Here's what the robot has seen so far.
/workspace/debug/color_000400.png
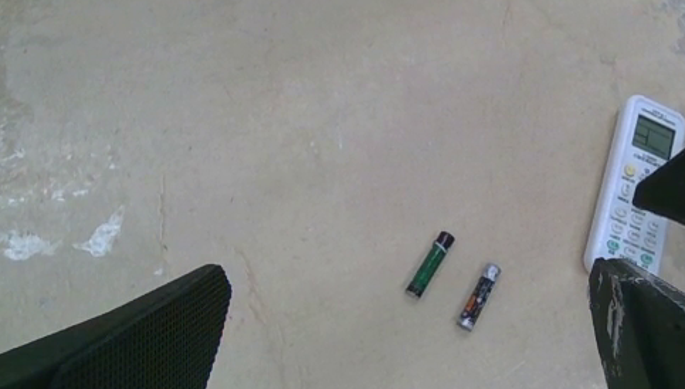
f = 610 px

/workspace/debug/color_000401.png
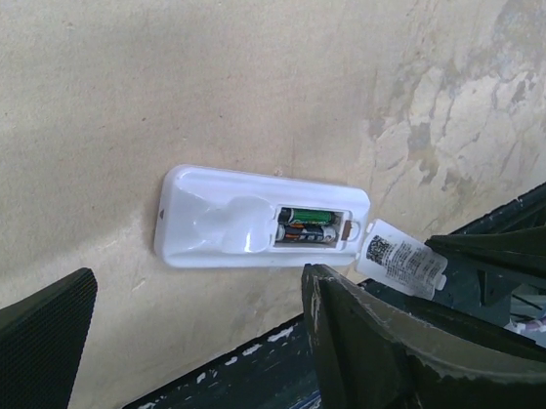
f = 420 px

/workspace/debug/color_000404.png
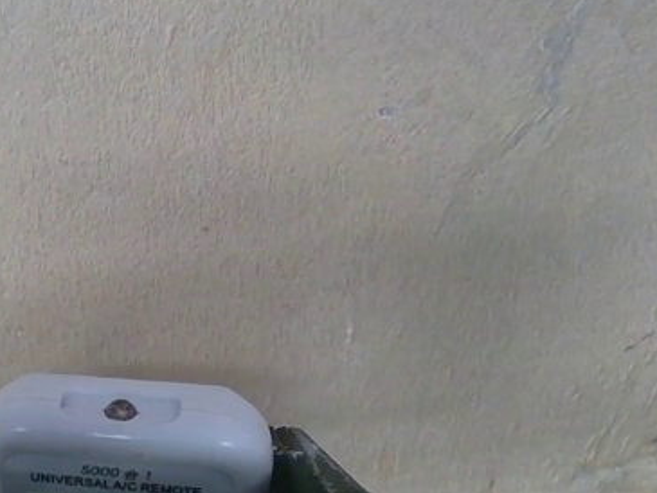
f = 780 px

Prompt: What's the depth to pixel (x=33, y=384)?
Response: roughly 12.6 cm

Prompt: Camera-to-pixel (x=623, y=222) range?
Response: roughly 17.9 cm

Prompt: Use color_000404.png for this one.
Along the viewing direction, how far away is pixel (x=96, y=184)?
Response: roughly 14.8 cm

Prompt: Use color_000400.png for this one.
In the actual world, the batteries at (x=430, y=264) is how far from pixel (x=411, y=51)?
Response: roughly 14.2 cm

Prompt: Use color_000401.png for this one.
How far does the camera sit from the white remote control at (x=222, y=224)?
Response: roughly 19.8 cm

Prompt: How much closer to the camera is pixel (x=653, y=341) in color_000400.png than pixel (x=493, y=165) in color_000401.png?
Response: 26.7 cm

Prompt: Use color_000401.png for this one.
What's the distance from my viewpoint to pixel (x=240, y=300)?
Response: roughly 24.3 cm

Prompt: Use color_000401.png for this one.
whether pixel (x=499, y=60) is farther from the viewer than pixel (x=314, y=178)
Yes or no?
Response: yes

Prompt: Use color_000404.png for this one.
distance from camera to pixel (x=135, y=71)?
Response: roughly 14.6 cm

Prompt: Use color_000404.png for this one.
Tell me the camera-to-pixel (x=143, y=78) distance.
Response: roughly 14.6 cm

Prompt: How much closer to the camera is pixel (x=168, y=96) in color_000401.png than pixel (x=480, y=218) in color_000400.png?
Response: 19.0 cm

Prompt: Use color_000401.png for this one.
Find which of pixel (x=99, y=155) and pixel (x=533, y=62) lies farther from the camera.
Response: pixel (x=533, y=62)

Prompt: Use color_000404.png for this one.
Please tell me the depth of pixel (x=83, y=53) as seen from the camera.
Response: roughly 14.3 cm

